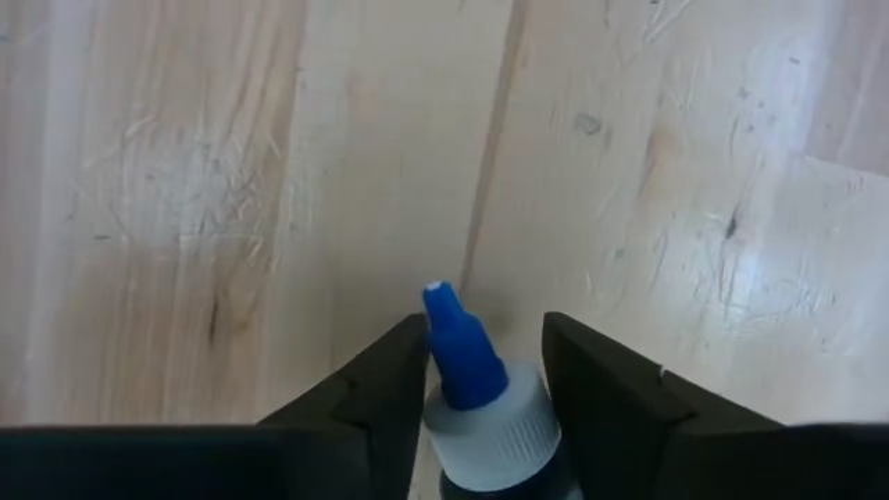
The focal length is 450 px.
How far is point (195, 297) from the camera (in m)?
0.09
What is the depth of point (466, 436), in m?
0.09
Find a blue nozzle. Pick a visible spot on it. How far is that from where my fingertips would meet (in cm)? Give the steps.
Where the fingertips would meet: pixel (488, 333), depth ~ 11.0 cm
Blue nozzle: pixel (457, 349), depth ~ 9.0 cm
Forward = object depth - fingertip depth = 9.0 - 11.0 = -2.0 cm
Right of the fingertips ~ -0.8 cm
Down from the fingertips ~ 0.0 cm
Straight-line distance = sqrt(forward**2 + right**2 + down**2) = sqrt((-2.0)**2 + (-0.8)**2 + 0.0**2) = 2.2 cm
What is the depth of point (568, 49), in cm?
10.3
